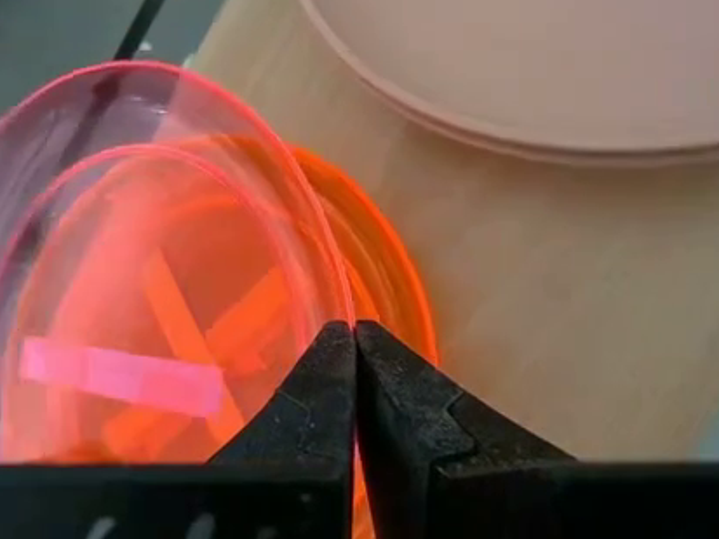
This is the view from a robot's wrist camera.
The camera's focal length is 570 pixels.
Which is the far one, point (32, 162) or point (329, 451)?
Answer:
Point (32, 162)
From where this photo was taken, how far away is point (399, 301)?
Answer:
164 mm
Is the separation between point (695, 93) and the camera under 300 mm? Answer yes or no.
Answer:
Yes
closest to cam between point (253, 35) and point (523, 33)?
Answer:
Point (523, 33)
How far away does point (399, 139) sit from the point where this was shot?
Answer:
177 mm
